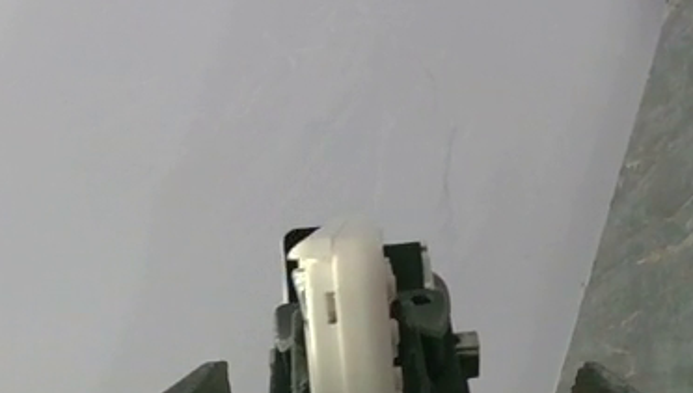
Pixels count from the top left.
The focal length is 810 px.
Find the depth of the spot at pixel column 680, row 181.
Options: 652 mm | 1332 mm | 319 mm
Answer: 652 mm
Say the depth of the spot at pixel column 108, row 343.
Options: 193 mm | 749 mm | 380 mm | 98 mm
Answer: 749 mm
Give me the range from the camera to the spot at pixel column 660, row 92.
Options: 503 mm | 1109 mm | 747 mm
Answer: 747 mm
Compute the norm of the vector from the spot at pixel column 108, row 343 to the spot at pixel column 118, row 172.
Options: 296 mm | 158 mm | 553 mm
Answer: 158 mm
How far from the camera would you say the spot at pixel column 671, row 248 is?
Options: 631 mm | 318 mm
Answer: 631 mm
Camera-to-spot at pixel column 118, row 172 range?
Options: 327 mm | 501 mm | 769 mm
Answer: 769 mm
